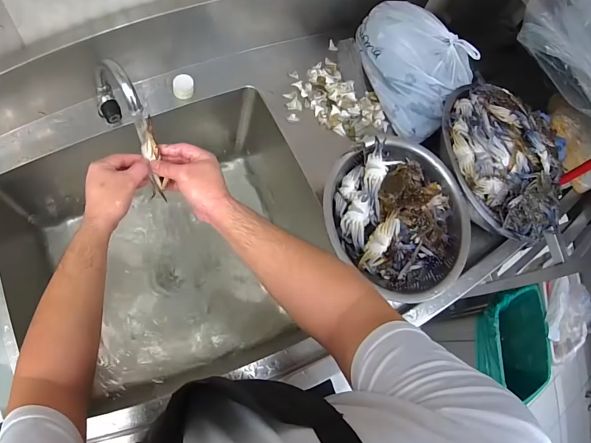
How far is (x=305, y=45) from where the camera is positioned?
83.1 centimetres

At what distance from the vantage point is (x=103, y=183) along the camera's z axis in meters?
0.444

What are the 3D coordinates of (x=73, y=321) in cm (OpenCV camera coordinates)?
(-23.8, 11.5, 35.4)

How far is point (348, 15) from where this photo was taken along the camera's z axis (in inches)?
34.27

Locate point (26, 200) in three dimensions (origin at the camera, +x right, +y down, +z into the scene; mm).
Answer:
(-609, -47, 705)

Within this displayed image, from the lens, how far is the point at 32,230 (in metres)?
0.760

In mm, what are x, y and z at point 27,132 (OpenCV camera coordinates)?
(-536, -187, 613)

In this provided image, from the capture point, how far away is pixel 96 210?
43.5 cm

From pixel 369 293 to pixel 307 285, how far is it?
72mm

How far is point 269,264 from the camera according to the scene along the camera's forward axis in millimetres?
455

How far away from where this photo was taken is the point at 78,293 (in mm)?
378

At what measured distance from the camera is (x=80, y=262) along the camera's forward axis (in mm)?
394

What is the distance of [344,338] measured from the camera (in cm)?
38.1
